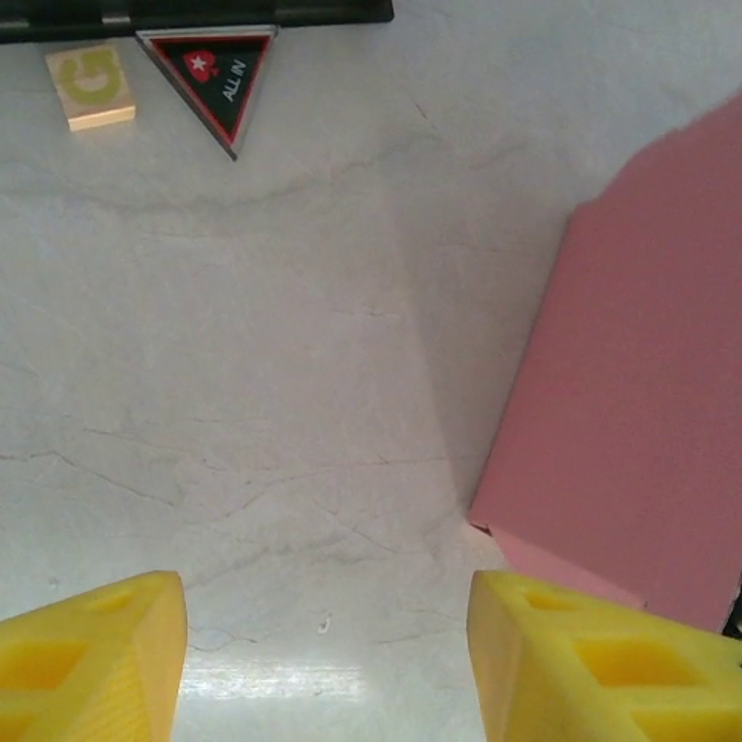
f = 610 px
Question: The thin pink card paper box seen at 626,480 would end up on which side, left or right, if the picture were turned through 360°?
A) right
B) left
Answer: A

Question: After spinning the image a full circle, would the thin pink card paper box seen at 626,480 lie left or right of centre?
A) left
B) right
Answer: B

